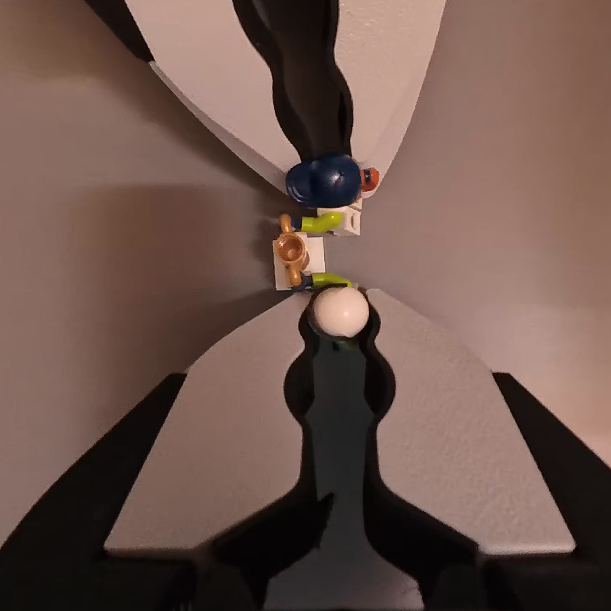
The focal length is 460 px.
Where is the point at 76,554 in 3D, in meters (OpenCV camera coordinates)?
(-0.031, 0.034, 0.064)

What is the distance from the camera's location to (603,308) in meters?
0.13

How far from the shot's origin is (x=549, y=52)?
137 millimetres

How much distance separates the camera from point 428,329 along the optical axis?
107 millimetres

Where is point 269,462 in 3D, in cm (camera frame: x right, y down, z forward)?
(-0.5, 2.6, 7.5)

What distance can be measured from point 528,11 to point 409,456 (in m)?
0.14

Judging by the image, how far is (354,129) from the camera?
11.5 centimetres

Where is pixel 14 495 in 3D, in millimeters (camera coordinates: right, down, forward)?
(-104, 70, 174)

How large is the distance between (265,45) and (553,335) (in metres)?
0.11

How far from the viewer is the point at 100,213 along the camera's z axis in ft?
0.55

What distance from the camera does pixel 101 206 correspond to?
166 mm

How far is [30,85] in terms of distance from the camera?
171mm

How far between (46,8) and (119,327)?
0.363 ft

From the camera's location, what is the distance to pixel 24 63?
6.74 inches

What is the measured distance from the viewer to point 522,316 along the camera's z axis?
5.47 inches
